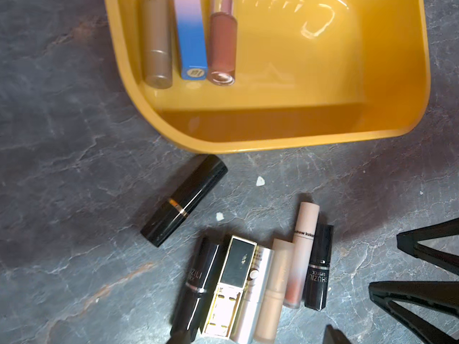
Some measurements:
Q: With zero at the image's left edge, would a horizontal ruler reading at the pink gloss tube exceed one at the lone black lipstick?
A: Yes
Q: Would the centre of the photo get closer to the pink gloss tube if the pink gloss tube were nudged slightly leftward?
A: Yes
